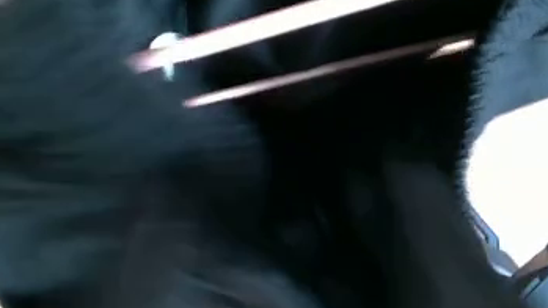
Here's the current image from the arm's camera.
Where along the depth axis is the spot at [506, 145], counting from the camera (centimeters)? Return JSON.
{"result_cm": 135.2}

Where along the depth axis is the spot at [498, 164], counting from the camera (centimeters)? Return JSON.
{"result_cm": 134.4}

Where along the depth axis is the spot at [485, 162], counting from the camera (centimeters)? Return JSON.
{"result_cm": 133.0}

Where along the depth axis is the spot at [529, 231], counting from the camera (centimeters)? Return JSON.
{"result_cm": 132.6}

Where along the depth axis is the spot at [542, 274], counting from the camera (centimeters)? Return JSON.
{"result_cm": 40.1}

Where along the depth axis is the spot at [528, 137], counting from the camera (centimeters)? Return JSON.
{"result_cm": 136.0}

